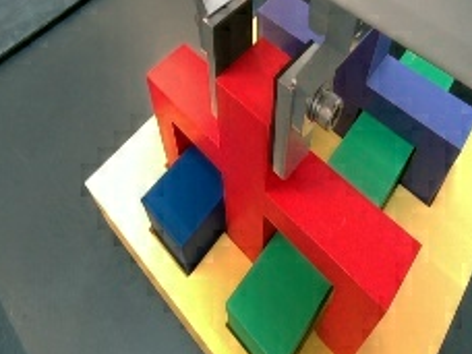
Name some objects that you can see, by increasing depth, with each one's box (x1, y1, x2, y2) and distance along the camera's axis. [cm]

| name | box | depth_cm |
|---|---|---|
| blue block | [141, 147, 226, 273] | 19.2 |
| green block | [329, 112, 414, 207] | 20.3 |
| purple block | [333, 31, 391, 137] | 21.7 |
| green block | [400, 52, 453, 91] | 23.7 |

